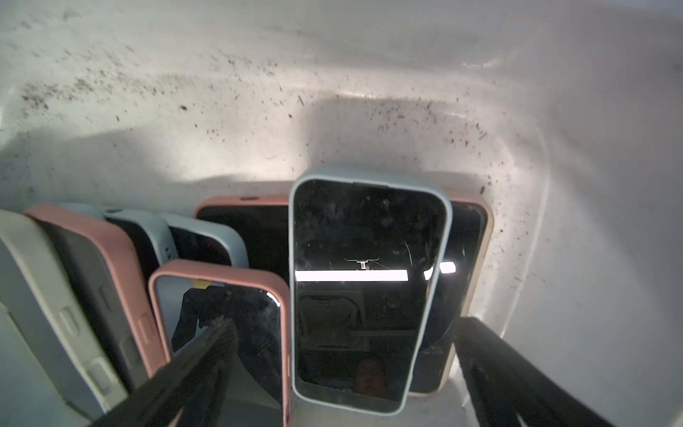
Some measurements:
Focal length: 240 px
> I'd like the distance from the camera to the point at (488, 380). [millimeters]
From the look of it, the point at (488, 380) is 79 mm from the camera.
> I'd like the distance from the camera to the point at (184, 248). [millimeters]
From the look of it, the point at (184, 248) is 136 mm from the camera.
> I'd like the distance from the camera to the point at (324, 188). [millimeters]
From the look of it, the point at (324, 188) is 109 mm from the camera.
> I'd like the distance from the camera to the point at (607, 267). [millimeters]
From the look of it, the point at (607, 267) is 97 mm from the camera.
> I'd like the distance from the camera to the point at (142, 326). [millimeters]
From the look of it, the point at (142, 326) is 129 mm from the camera.
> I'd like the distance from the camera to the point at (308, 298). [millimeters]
From the look of it, the point at (308, 298) is 130 mm from the camera.
